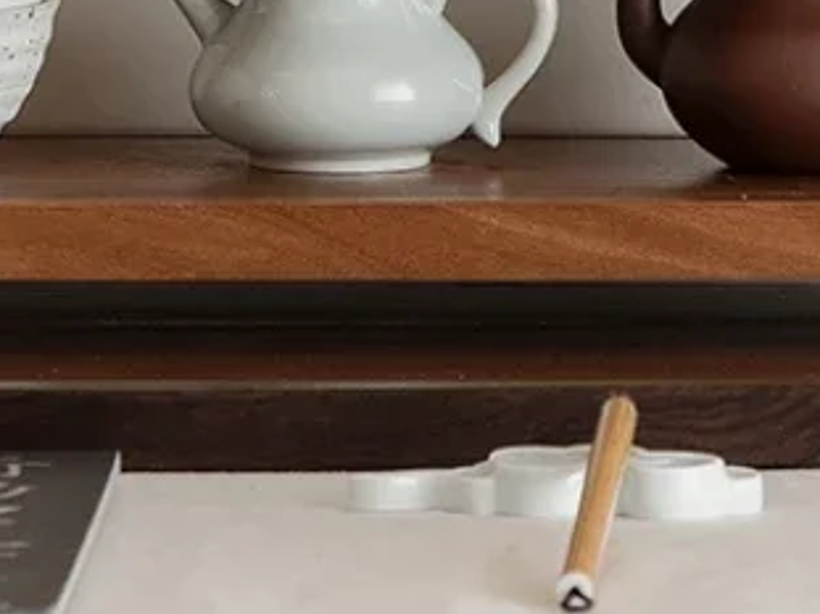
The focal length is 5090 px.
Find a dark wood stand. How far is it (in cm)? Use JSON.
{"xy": [470, 196], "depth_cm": 161.4}
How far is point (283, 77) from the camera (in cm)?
164.1
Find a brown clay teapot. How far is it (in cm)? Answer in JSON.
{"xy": [818, 35], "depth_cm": 165.1}
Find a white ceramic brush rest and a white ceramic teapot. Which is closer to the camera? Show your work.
White ceramic brush rest: at (562, 486), depth ~ 142.4 cm
White ceramic teapot: at (349, 46), depth ~ 164.2 cm
Depths: 142.4 < 164.2
Answer: white ceramic brush rest
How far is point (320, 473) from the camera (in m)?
1.477
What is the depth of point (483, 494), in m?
1.430
